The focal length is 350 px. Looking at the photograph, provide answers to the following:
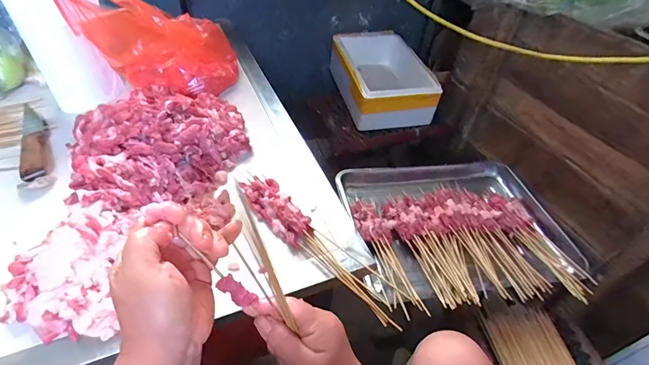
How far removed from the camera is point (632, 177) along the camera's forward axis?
691mm

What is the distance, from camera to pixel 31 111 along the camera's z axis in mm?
640

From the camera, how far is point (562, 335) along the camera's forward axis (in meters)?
0.665

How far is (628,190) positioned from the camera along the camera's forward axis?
70.6 cm

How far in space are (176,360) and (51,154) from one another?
19.36 inches

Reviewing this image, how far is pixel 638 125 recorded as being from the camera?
0.677m

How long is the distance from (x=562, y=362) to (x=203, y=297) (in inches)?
26.43

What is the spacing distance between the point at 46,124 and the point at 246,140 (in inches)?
14.56

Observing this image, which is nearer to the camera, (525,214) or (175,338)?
(175,338)

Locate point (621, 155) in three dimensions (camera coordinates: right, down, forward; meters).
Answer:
(0.569, -0.052, 0.704)

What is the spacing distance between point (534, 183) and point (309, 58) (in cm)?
76.4

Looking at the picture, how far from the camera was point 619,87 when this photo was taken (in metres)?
0.704

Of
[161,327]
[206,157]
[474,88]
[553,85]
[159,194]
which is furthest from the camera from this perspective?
[474,88]

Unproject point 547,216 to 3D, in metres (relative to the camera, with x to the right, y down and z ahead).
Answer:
(0.468, 0.073, 0.762)

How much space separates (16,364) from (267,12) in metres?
1.041

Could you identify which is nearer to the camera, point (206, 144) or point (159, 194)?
point (159, 194)

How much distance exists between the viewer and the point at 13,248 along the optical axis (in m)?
0.438

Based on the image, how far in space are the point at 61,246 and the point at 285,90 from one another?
3.135 feet

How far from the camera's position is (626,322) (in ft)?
2.391

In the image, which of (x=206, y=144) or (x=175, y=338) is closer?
(x=175, y=338)

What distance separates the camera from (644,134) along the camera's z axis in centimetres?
68.2

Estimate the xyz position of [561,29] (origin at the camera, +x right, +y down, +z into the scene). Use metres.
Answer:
(0.503, -0.326, 0.779)

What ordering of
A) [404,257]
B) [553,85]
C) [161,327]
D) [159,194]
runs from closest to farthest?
[161,327]
[159,194]
[404,257]
[553,85]
